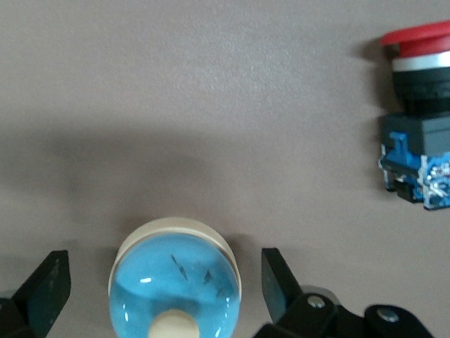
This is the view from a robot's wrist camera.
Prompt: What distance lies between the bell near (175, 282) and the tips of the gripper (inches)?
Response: Approximately 1.3in.

